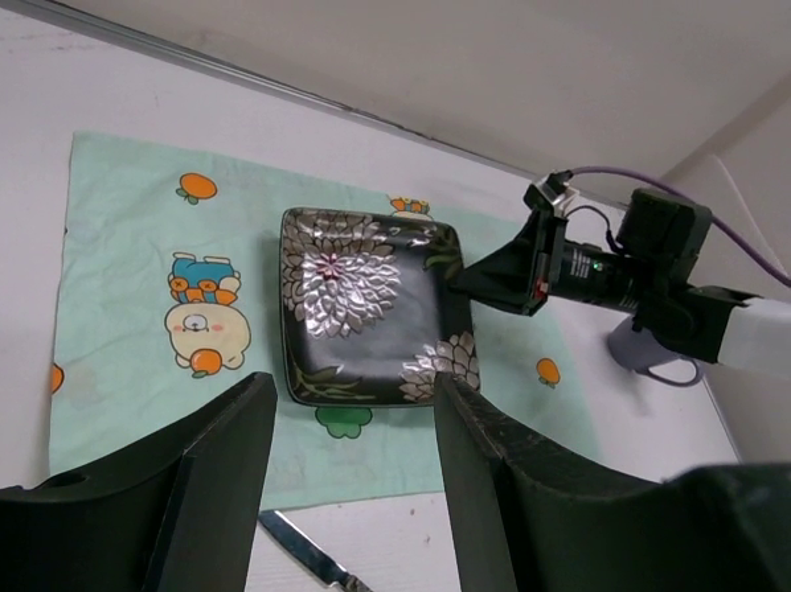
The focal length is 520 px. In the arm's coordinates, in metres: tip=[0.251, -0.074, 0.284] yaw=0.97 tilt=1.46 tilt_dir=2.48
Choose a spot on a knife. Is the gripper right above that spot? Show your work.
Knife: at (275, 522)
Going straight down, the gripper lands at: (183, 535)
Offset right in the image ~ 0.067 m
Offset up in the image ~ 0.014 m
Image right, in the arm's axes = (cos(yaw), sin(yaw)) = (cos(0.97), sin(0.97)) = (0.565, 0.825)
Image up, in the arm's axes = (-sin(yaw), cos(yaw)) = (-0.825, 0.565)
Move = offset right * image right + offset up * image up = 0.067 * (0.565, 0.825) + 0.014 * (-0.825, 0.565) = (0.026, 0.063) m
Target = tip + move = (0.251, -0.074) + (0.026, 0.063) = (0.277, -0.011) m
Distance to move = sqrt(0.026**2 + 0.063**2) = 0.068 m
Lined up (within 0.02 m)? 0.068 >= 0.02, so no
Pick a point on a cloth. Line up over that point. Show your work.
Cloth: at (175, 227)
Going straight down, the gripper lands at: (183, 535)
Offset right in the image ~ -0.056 m
Offset up in the image ~ 0.260 m
Image right, in the arm's axes = (cos(yaw), sin(yaw)) = (cos(0.97), sin(0.97)) = (0.565, 0.825)
Image up, in the arm's axes = (-sin(yaw), cos(yaw)) = (-0.825, 0.565)
Move = offset right * image right + offset up * image up = -0.056 * (0.565, 0.825) + 0.260 * (-0.825, 0.565) = (-0.246, 0.101) m
Target = tip + move = (0.251, -0.074) + (-0.246, 0.101) = (0.005, 0.027) m
Distance to move = sqrt((-0.246)**2 + 0.101**2) = 0.266 m
Lined up already (within 0.02 m)? 0.266 >= 0.02, so no
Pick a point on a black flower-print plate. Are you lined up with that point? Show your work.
Black flower-print plate: at (374, 323)
Going straight down, the gripper lands at: (183, 535)
Offset right in the image ~ 0.132 m
Offset up in the image ~ 0.188 m
Image right, in the arm's axes = (cos(yaw), sin(yaw)) = (cos(0.97), sin(0.97)) = (0.565, 0.825)
Image up, in the arm's axes = (-sin(yaw), cos(yaw)) = (-0.825, 0.565)
Move = offset right * image right + offset up * image up = 0.132 * (0.565, 0.825) + 0.188 * (-0.825, 0.565) = (-0.081, 0.215) m
Target = tip + move = (0.251, -0.074) + (-0.081, 0.215) = (0.170, 0.141) m
Distance to move = sqrt((-0.081)**2 + 0.215**2) = 0.230 m
Lined up (within 0.02 m)? 0.230 >= 0.02, so no
